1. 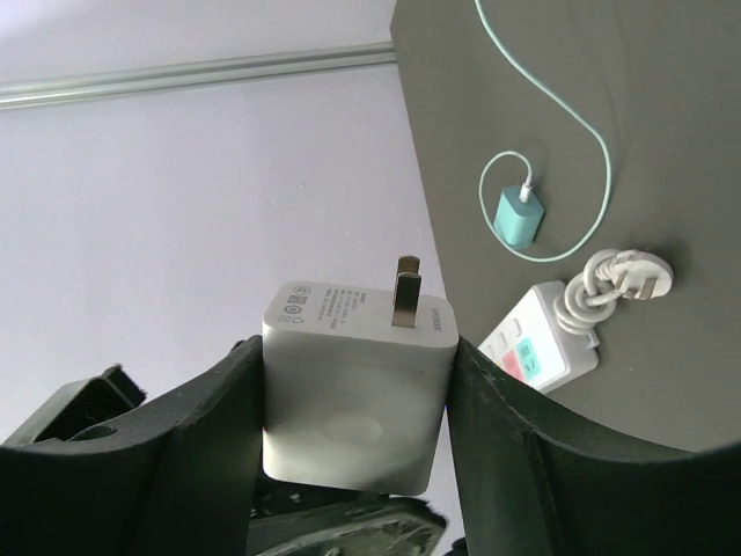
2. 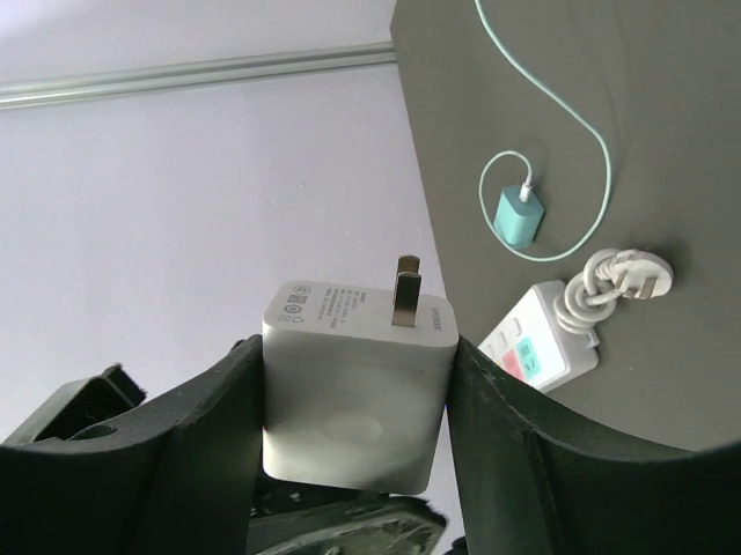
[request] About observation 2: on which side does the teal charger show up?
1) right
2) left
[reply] 1)
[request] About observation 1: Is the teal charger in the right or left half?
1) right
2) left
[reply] 1)
